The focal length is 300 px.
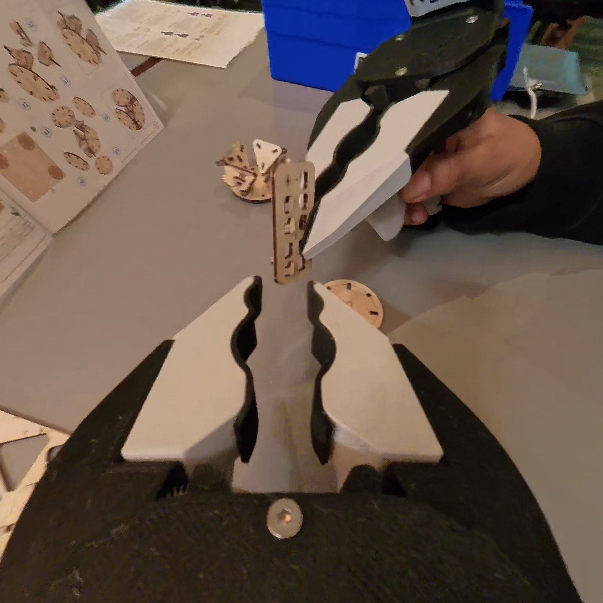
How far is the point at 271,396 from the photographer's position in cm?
18.8

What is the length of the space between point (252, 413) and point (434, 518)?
0.04m

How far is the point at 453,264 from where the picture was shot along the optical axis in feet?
0.84

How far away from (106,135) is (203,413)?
0.33 metres

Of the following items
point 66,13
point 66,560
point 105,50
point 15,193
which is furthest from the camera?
point 105,50

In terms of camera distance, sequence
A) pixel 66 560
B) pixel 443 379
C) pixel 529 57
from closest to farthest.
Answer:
pixel 66 560 → pixel 443 379 → pixel 529 57

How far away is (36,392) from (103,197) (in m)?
0.18

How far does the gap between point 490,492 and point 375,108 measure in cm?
19.5

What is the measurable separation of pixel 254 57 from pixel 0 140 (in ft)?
1.23

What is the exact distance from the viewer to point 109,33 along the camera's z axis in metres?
0.48

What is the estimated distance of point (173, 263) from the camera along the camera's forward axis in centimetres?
24.2

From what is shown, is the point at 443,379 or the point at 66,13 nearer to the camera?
the point at 443,379

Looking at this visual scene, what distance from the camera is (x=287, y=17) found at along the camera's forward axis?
0.36m

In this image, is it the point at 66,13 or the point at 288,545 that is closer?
the point at 288,545

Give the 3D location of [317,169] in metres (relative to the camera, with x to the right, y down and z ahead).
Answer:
(0.008, -0.069, 0.162)

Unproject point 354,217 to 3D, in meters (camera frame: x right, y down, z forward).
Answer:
(0.025, -0.040, 0.147)

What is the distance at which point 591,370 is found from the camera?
0.689ft

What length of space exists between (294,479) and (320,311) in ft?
0.35

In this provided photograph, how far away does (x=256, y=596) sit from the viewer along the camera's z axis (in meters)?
0.04

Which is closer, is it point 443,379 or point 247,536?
point 247,536

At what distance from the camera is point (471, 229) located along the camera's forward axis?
272 mm

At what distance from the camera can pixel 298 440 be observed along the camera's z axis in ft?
0.57

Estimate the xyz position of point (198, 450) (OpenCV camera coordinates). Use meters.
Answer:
(-0.022, 0.032, 0.063)
